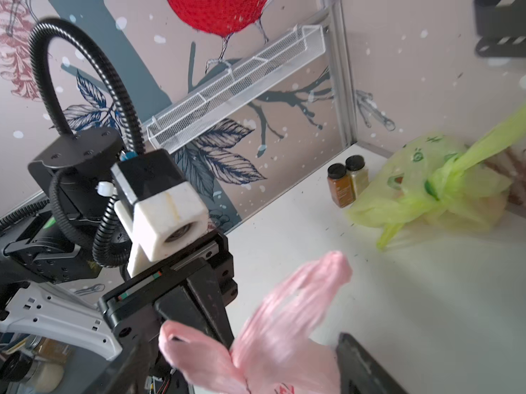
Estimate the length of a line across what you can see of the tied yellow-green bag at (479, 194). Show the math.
Real size ≈ 13.6 cm
Edge pixels: (457, 141), (492, 225)
Size in pixels = sqrt((492 - 457)^2 + (225 - 141)^2) = 91 px
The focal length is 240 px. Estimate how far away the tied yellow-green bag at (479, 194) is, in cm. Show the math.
Distance from the camera = focal length * real size / size in pixels = 240 * 13.6 / 91 = 35.9 cm
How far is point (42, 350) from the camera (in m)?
0.649
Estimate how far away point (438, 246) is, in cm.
47.5
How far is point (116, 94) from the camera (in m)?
0.127
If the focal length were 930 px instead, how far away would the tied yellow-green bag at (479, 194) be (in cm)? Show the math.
Distance from the camera = focal length * real size / size in pixels = 930 * 13.6 / 91 = 139.0 cm
